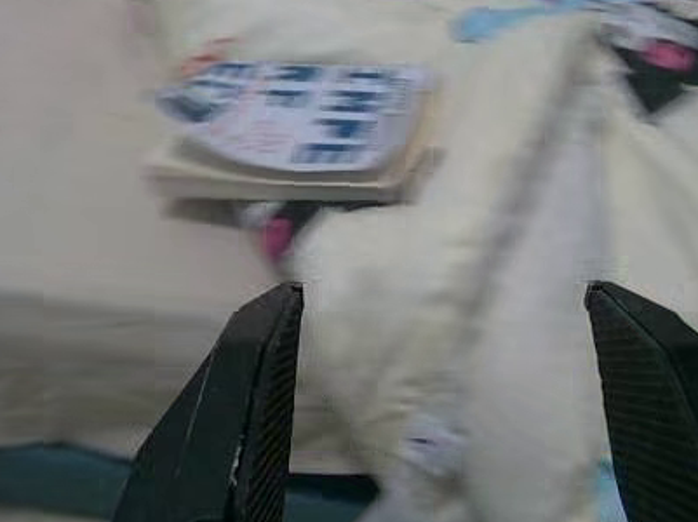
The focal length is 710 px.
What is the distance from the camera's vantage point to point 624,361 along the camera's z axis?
0.316 feet

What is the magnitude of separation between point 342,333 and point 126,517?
0.361 metres

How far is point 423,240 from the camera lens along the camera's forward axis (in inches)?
16.56

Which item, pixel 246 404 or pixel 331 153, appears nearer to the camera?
pixel 246 404

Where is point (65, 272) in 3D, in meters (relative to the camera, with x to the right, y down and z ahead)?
(-0.208, 0.008, 0.525)

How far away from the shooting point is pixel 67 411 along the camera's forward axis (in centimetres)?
59.8

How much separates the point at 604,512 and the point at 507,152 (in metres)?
0.225

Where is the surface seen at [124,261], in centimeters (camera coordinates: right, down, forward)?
(-16.6, 0.0, 52.9)

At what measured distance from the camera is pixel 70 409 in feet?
1.951

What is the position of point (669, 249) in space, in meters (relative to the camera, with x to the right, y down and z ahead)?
(0.218, -0.008, 0.471)

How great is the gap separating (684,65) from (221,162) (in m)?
0.420

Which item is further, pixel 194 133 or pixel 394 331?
pixel 194 133

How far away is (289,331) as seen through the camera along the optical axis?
0.099 m

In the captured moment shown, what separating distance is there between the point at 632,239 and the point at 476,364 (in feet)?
0.506

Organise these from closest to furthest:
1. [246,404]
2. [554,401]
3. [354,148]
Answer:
1. [246,404]
2. [554,401]
3. [354,148]

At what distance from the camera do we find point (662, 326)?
9.0cm

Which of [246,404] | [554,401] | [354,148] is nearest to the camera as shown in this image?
[246,404]

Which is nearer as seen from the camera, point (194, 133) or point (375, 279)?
point (375, 279)

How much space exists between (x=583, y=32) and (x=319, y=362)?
1.018ft

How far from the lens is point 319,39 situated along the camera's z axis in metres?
0.577

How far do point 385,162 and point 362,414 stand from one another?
16.1 cm

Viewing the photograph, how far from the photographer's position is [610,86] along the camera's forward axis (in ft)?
1.854

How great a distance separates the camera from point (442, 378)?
0.412 meters
